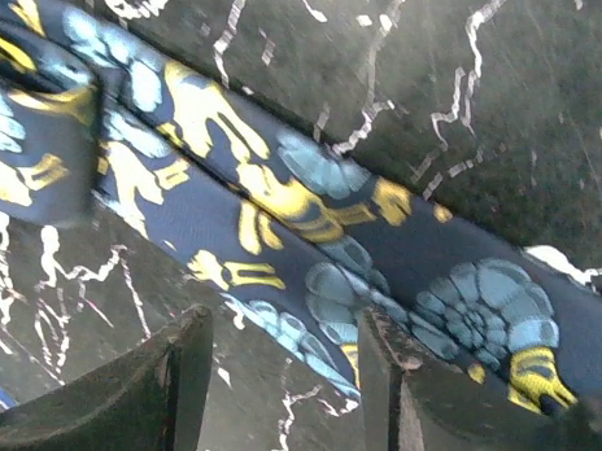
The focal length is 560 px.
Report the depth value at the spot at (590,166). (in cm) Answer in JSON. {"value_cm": 11.8}
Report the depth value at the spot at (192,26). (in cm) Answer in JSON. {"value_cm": 16.0}
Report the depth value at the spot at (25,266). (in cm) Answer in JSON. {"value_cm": 26.2}
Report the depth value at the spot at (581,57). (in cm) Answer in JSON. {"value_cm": 11.2}
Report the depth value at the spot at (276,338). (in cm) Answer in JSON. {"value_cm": 17.6}
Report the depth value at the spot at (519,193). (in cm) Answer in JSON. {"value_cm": 12.8}
